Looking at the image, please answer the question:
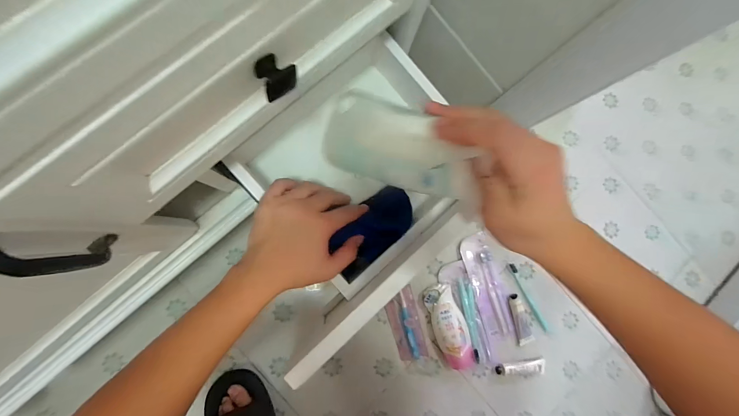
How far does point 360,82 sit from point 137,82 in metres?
0.328

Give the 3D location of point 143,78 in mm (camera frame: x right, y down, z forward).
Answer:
(-120, -68, 169)

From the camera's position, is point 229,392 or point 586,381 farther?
point 586,381

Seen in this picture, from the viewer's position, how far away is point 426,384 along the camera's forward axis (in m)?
0.662

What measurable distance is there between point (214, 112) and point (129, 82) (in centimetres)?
10.2

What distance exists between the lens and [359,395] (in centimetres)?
65.4

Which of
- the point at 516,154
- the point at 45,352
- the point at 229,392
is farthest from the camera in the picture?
the point at 229,392

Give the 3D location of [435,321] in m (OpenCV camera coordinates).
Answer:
(0.136, 0.233, 0.654)

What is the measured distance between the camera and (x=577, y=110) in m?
0.743

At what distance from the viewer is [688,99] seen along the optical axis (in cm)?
77.5

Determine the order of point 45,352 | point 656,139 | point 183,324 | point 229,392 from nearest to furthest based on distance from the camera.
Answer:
point 183,324 < point 45,352 < point 229,392 < point 656,139

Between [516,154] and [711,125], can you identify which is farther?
[711,125]

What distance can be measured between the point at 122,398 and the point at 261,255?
176 millimetres

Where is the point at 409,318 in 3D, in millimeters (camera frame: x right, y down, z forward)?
(80, 223, 644)

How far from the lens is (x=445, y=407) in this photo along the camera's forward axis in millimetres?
656

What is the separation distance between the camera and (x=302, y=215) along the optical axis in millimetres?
352

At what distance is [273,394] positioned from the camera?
0.620m

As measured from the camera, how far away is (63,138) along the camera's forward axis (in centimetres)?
16.2

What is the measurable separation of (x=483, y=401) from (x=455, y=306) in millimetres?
214

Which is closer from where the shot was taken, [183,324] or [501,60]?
[183,324]

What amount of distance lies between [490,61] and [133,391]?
0.547 metres

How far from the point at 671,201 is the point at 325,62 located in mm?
868

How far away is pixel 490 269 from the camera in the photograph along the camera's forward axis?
68.6cm
